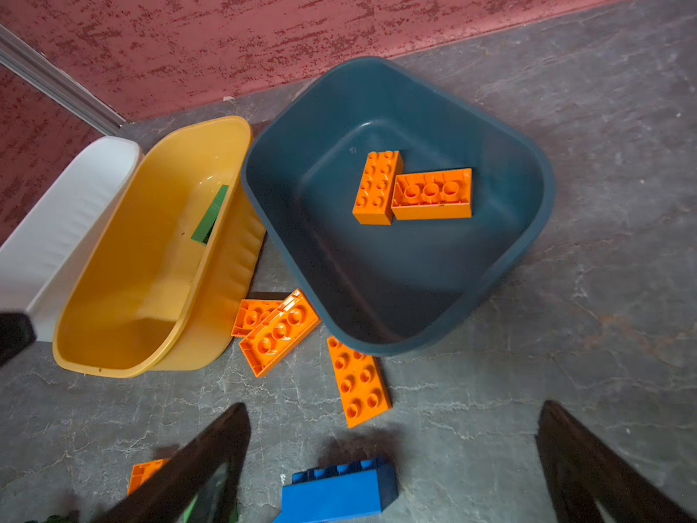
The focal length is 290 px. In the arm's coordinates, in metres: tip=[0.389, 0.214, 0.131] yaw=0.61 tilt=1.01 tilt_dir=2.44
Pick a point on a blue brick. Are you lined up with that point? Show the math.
Blue brick: pixel (346, 491)
Going straight down, the gripper lands at: (453, 420)
Gap right in the image ~ -0.059 m
Gap up in the image ~ -0.034 m
Image right, in the arm's axes = (cos(yaw), sin(yaw)) = (cos(0.61), sin(0.61)) = (0.820, 0.573)
Image up, in the arm's axes = (-sin(yaw), cos(yaw)) = (-0.573, 0.820)
Move = gap right * image right + gap up * image up = -0.059 * (0.820, 0.573) + (-0.034) * (-0.573, 0.820) = (-0.029, -0.062) m
Goal = tip + move = (0.389, 0.214) + (-0.029, -0.062) = (0.360, 0.152) m
Length of the move = sqrt((-0.029)**2 + (-0.062)**2) = 0.068 m
Lined up (within 0.02 m)? 0.068 >= 0.02, so no
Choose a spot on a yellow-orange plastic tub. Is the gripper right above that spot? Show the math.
Yellow-orange plastic tub: pixel (160, 289)
Going straight down, the gripper lands at: (453, 420)
Gap right in the image ~ -0.317 m
Gap up in the image ~ 0.124 m
Image right, in the arm's axes = (cos(yaw), sin(yaw)) = (cos(0.61), sin(0.61)) = (0.820, 0.573)
Image up, in the arm's axes = (-sin(yaw), cos(yaw)) = (-0.573, 0.820)
Move = gap right * image right + gap up * image up = -0.317 * (0.820, 0.573) + 0.124 * (-0.573, 0.820) = (-0.331, -0.080) m
Goal = tip + move = (0.389, 0.214) + (-0.331, -0.080) = (0.058, 0.134) m
Length of the move = sqrt((-0.331)**2 + (-0.080)**2) = 0.341 m
Lined up (within 0.02 m)? 0.341 >= 0.02, so no
